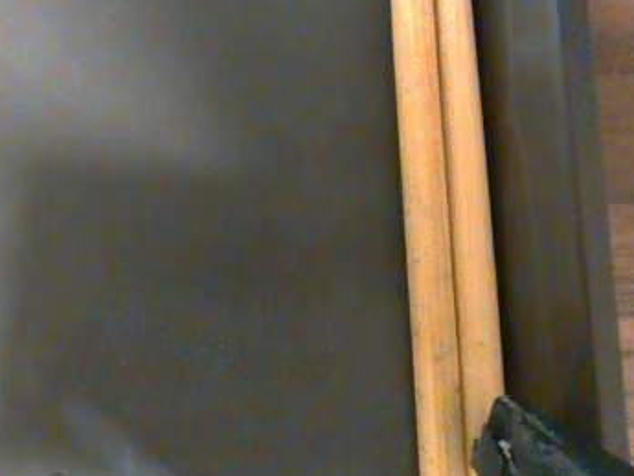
Prompt: Estimate the distance from the camera to pixel x=81, y=83.
(A) 11.0 cm
(B) 2.5 cm
(C) 5.2 cm
(D) 1.2 cm
Response: (A)

Prompt: Not the pixel distance, the real one: how far is pixel x=81, y=83 from pixel x=133, y=256?
(A) 3.5 cm
(B) 6.3 cm
Response: (A)

Prompt: Tell me the distance from the viewpoint to pixel x=157, y=103.
(A) 23.7 cm
(B) 11.1 cm
(C) 5.2 cm
Response: (B)

